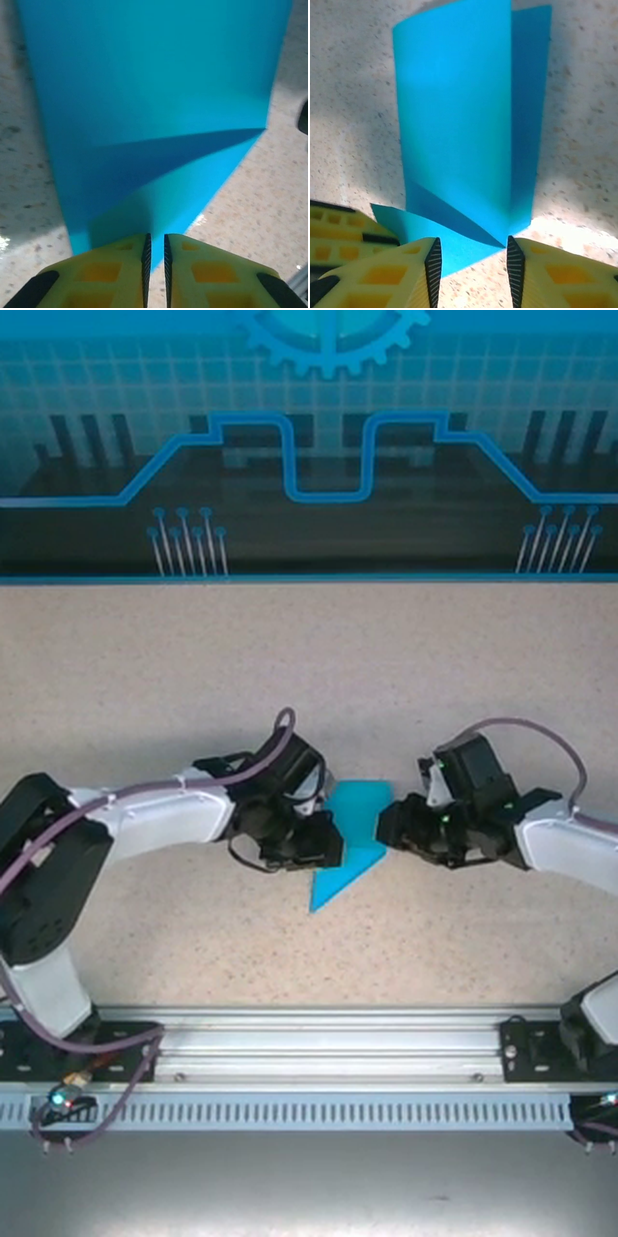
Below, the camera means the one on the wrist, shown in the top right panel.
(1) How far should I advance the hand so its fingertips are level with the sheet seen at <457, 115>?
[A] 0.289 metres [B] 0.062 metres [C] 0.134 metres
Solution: [B] 0.062 metres
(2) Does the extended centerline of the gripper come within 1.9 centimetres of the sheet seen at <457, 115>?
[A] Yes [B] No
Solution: [B] No
